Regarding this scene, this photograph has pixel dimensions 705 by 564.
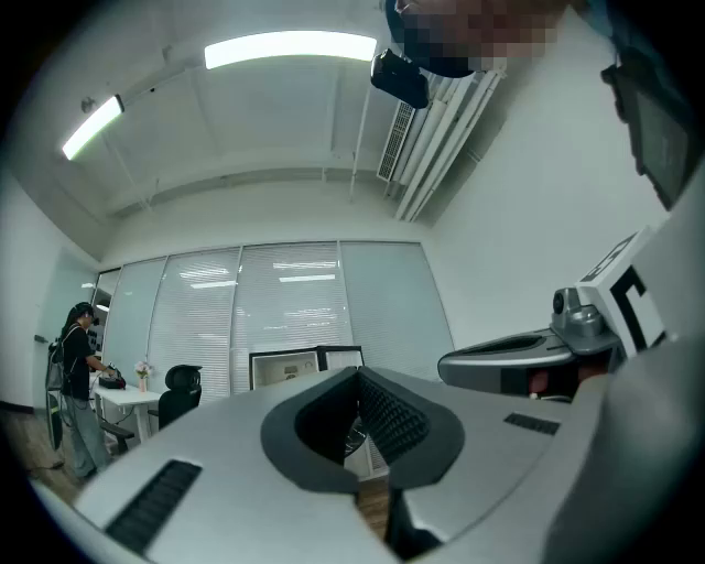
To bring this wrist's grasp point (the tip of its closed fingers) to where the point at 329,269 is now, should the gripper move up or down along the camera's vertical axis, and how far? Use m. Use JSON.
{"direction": "up", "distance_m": 0.203}

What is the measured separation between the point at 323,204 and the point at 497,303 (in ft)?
6.870

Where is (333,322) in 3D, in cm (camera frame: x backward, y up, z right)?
(-144.5, -33.6, -18.9)

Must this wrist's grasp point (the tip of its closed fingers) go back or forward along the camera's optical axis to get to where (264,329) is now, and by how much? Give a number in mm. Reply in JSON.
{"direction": "forward", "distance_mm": 1204}

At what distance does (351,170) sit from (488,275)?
2.019 metres

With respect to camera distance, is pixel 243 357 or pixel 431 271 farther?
pixel 431 271

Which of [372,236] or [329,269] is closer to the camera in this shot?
[329,269]

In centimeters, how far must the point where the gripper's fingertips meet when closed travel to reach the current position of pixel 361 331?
139.3

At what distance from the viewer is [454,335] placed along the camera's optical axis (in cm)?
154.8

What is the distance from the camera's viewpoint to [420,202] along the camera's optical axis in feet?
5.580

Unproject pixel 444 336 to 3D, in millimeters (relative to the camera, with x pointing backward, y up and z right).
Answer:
(-1563, -542, 932)

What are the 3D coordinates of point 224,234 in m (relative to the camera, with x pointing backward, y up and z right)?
(-1.549, 0.567, -1.465)

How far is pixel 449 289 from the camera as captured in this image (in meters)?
1.687

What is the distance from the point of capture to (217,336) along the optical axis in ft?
3.921

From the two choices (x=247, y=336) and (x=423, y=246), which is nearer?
(x=247, y=336)

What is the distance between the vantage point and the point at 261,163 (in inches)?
60.04

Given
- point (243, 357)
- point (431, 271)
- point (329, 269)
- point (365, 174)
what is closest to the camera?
point (243, 357)

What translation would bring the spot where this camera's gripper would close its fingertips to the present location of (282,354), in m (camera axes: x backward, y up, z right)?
(-0.754, -0.344, -0.417)

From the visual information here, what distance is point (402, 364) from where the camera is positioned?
4.593 feet

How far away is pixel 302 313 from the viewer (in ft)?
4.680

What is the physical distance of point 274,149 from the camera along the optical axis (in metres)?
1.534

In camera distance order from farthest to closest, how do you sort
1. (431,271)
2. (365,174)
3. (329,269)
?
(365,174) > (431,271) > (329,269)

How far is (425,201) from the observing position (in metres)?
1.694

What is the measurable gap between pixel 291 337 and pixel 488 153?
2.441m

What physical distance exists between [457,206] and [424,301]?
110.0 centimetres

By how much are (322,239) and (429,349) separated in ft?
5.122

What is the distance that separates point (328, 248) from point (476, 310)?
1582mm
